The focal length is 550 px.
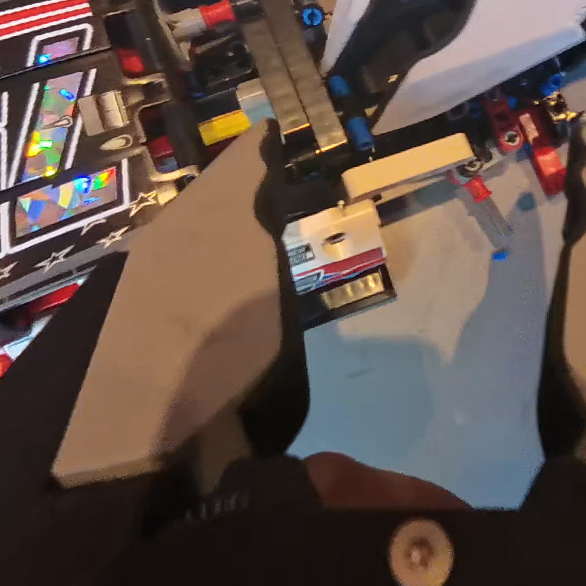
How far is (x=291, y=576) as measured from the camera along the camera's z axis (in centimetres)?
5.6

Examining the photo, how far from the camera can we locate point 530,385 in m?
0.191

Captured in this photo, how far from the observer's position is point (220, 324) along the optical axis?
0.085 meters

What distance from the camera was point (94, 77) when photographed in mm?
134

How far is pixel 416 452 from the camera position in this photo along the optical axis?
197 millimetres

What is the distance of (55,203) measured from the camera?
13.5cm

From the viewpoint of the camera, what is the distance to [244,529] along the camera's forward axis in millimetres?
60

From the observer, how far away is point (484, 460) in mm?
194
